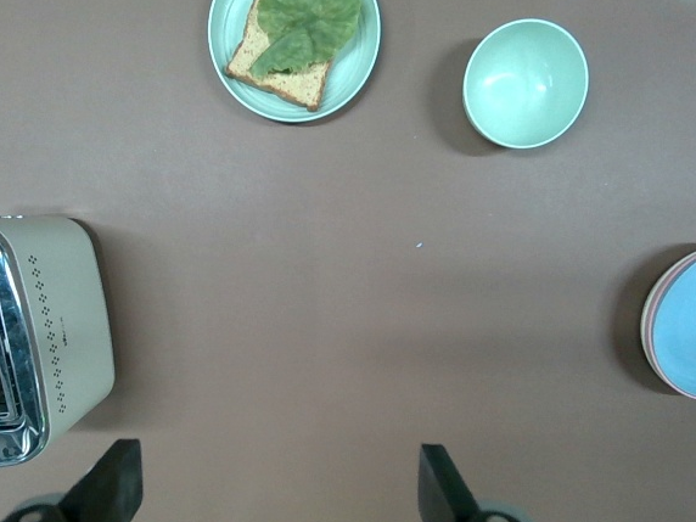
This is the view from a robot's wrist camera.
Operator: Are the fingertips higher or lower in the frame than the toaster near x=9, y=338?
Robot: Lower
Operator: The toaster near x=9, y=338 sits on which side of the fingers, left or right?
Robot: Left
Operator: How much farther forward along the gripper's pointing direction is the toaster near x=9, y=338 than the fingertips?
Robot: Approx. 28.3 centimeters
